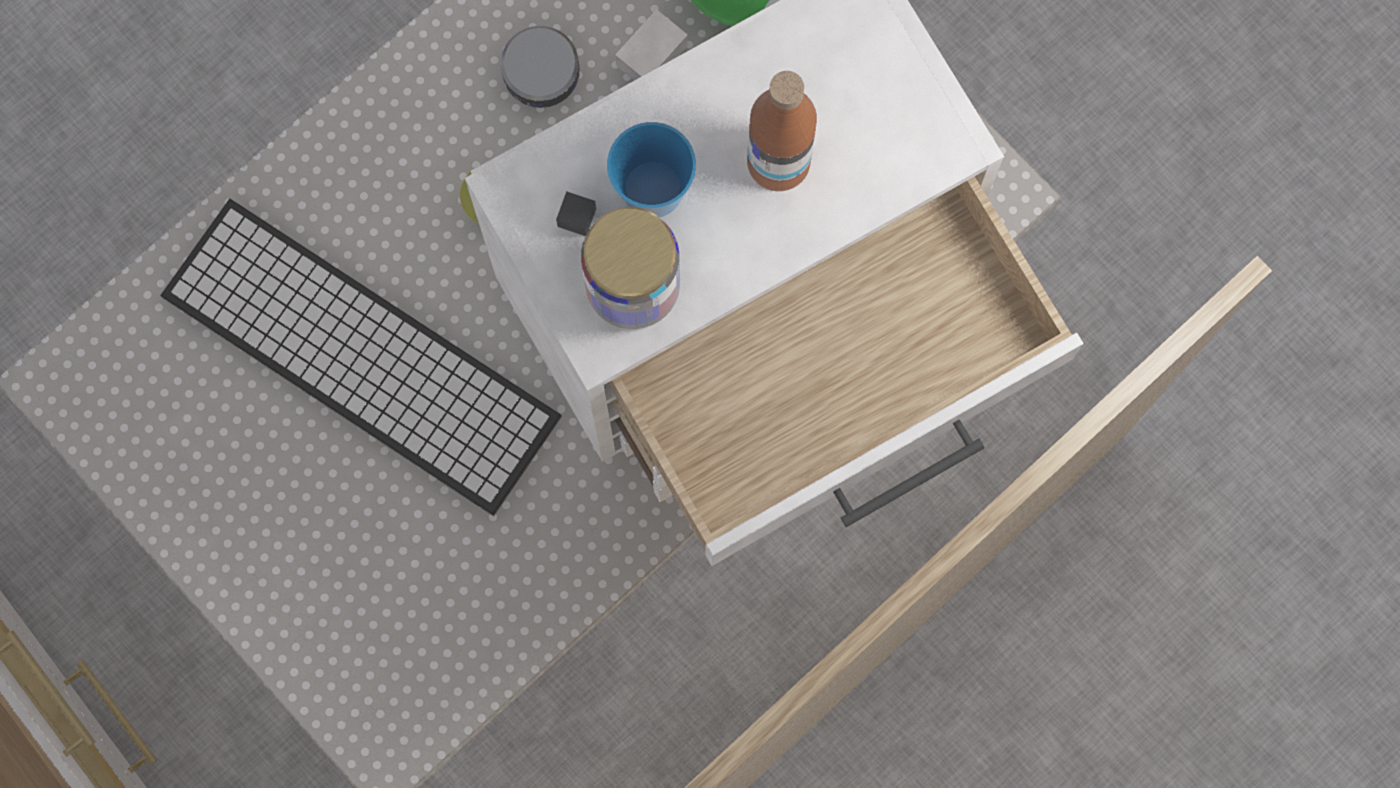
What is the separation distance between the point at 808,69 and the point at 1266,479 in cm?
121.9

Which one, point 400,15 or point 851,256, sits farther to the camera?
point 400,15

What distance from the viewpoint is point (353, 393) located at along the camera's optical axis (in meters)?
2.917

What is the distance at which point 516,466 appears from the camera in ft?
9.523

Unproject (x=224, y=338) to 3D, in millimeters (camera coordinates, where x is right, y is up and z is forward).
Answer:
(-511, 60, 2934)

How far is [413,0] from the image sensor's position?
11.995 ft

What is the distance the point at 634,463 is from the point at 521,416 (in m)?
0.131

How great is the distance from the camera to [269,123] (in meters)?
3.624

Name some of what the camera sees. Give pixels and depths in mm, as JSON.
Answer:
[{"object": "block", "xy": [651, 46], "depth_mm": 2964}, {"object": "jar", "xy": [631, 268], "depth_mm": 2410}]

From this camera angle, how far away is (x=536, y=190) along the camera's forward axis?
2.557 metres

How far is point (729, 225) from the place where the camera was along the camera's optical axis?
2.551 meters

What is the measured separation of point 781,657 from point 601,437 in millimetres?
796

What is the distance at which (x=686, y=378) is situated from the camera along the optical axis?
2.619m

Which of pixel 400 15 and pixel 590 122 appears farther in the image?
pixel 400 15

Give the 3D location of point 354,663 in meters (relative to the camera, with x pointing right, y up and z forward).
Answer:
(-0.364, -0.284, 2.877)

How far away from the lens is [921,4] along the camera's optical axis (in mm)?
3656

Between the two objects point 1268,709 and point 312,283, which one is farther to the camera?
point 1268,709

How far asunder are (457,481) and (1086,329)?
1033mm
